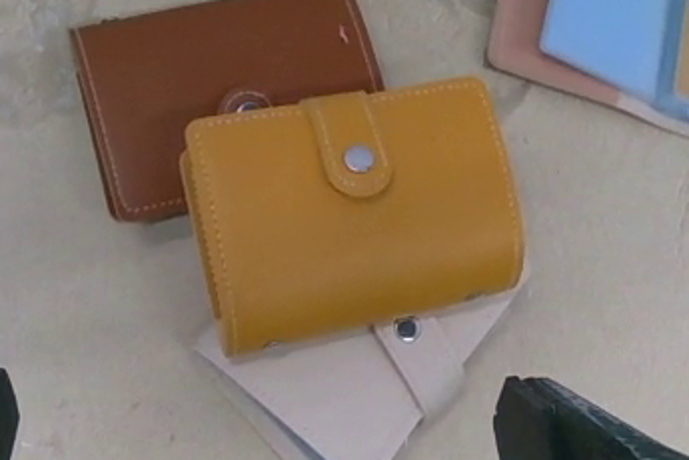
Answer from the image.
required jaw opening for the card holder at pixel (346,187):
4.2 in
distance from camera to the card holder at pixel (346,187):
10.7 in
